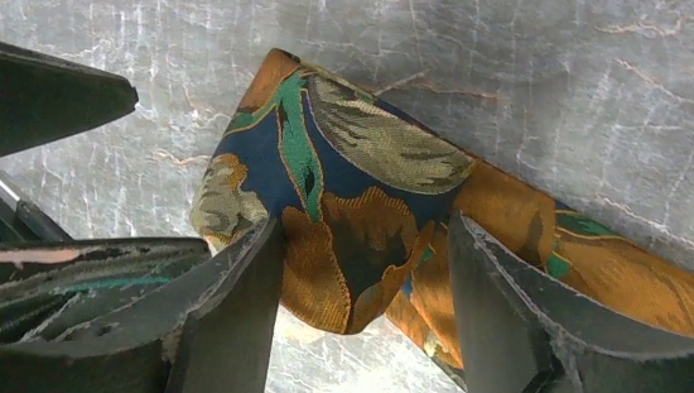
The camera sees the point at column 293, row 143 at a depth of 15 cm.
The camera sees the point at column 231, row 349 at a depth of 10 cm.
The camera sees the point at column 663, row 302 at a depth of 15 cm.
